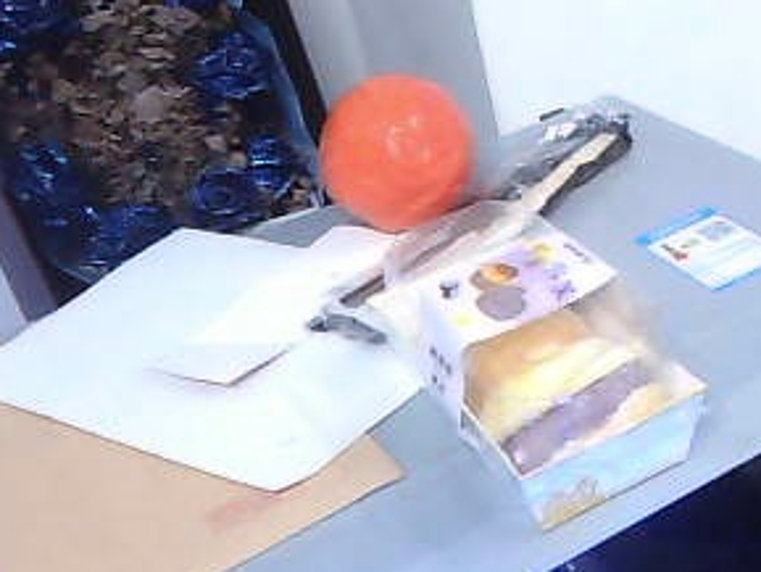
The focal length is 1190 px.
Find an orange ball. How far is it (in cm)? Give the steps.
Position in the image: (396, 148)
Edge pixels: (324, 186), (466, 118)
Size in the image = sqrt((466 - 324)**2 + (186 - 118)**2) = 157 px
True size ~ 7.8 cm
Depth = focal length * true size / size in the image = 1190 * 7.8 / 157 = 59.1 cm
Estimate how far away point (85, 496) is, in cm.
46.1
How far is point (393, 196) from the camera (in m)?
0.578
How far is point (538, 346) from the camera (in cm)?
41.2
